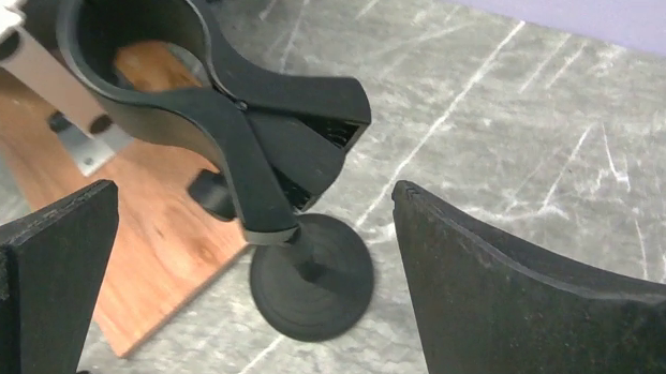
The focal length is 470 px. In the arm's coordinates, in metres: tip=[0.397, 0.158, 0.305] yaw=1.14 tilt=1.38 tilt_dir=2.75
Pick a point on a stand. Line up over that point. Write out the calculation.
Stand: pixel (274, 124)
Where the gripper would land: (253, 189)
Gap right in the picture ≈ 0.009 m
Gap up in the picture ≈ 0.015 m
Picture right, in the arm's axes = (cos(yaw), sin(yaw)) = (cos(1.14), sin(1.14)) = (0.418, 0.909)
Picture up, in the arm's axes = (-sin(yaw), cos(yaw)) = (-0.909, 0.418)
Move = gap right × picture right + gap up × picture up = 0.009 × (0.418, 0.909) + 0.015 × (-0.909, 0.418) = (-0.010, 0.014) m
Target = tip + move = (0.397, 0.158) + (-0.010, 0.014) = (0.387, 0.172) m
Length of the move = √((-0.010)² + 0.014²) = 0.017 m
Already lined up (within 0.02 m)? 0.017 < 0.02, so yes
